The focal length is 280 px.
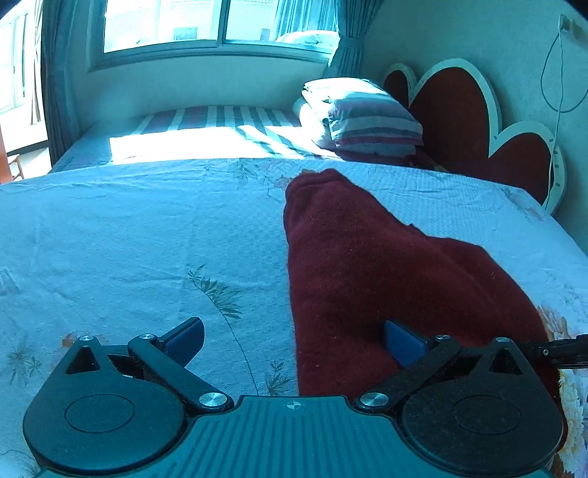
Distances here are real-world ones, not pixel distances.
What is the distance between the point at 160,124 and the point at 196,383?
5.185ft

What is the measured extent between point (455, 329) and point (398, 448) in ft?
0.42

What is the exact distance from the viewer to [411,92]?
53.01 inches

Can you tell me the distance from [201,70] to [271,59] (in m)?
0.44

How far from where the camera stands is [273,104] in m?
1.61

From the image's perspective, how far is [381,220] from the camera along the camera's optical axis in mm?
177

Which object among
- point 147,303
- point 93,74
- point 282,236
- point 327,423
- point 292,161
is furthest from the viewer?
point 93,74

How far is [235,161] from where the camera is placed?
404 millimetres

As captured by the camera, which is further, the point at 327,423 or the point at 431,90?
the point at 431,90

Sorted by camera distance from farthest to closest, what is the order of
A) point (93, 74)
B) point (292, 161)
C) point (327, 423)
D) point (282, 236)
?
1. point (93, 74)
2. point (292, 161)
3. point (282, 236)
4. point (327, 423)

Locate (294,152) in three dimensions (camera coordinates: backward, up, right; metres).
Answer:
(-1.089, 0.426, 0.002)

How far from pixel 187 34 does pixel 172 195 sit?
1754 millimetres

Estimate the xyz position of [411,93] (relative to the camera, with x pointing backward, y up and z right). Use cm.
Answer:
(-134.0, 97.8, 70.8)

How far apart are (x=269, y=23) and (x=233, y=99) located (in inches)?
26.83

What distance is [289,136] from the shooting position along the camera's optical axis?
1.25m

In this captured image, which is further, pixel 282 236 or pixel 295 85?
pixel 295 85

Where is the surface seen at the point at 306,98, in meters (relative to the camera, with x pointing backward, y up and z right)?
(-1.363, 0.879, 0.069)

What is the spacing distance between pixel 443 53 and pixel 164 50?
165.6 cm

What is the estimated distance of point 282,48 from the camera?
4.574 feet

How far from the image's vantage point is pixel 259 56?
54.18 inches

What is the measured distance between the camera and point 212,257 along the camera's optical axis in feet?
0.81

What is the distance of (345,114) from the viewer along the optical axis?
3.537ft

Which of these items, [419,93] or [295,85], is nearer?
[419,93]
